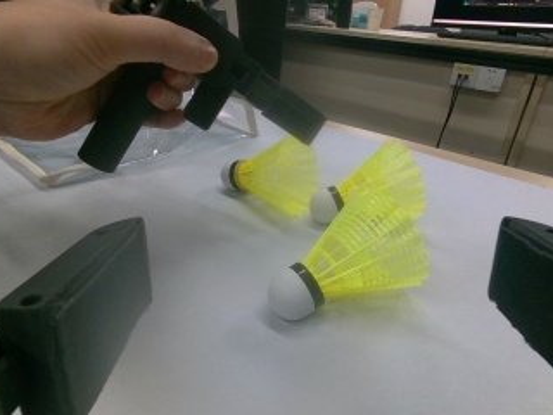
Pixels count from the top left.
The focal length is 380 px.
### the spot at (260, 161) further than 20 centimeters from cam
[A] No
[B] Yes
[B] Yes

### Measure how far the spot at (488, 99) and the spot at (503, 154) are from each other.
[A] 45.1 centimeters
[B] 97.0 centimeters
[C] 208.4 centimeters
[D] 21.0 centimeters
[D] 21.0 centimeters

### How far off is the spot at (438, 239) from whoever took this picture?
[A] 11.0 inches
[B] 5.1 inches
[A] 11.0 inches

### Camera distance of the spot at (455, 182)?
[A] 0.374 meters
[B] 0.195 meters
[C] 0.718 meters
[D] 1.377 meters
[A] 0.374 meters

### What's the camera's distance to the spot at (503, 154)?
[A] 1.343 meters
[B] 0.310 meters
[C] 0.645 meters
[A] 1.343 meters

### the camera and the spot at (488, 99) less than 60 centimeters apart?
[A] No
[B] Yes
[A] No

